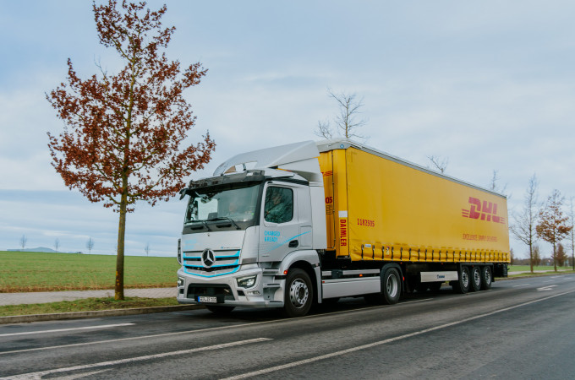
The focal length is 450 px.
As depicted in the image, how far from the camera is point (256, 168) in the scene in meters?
10.1

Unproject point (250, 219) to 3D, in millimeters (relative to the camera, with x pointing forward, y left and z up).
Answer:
(9062, 739, -603)

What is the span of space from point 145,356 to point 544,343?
573 centimetres

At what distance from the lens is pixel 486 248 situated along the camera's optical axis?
18.8 m

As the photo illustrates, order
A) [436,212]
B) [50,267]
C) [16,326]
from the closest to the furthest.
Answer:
[16,326] → [436,212] → [50,267]

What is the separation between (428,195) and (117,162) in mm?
9648

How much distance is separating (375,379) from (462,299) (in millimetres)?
11075

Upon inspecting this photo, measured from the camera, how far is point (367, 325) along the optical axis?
835 centimetres

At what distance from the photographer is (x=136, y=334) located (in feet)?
24.8

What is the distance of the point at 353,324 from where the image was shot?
27.9 ft

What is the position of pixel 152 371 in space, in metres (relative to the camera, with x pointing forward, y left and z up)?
(4.84, 1.45, -1.96)

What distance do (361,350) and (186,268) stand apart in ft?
16.4

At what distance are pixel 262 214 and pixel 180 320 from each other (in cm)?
296

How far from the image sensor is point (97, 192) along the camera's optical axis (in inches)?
475

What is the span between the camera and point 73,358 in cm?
559

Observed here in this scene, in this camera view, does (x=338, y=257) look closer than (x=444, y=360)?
No

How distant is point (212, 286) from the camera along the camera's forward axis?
9289 mm

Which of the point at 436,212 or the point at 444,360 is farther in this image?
the point at 436,212

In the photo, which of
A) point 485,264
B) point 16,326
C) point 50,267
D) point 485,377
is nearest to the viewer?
point 485,377

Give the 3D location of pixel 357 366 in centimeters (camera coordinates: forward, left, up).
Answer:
(517, -80, -202)

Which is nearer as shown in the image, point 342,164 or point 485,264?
point 342,164

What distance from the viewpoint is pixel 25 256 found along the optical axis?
66938 mm

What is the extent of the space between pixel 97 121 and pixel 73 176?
5.22 feet
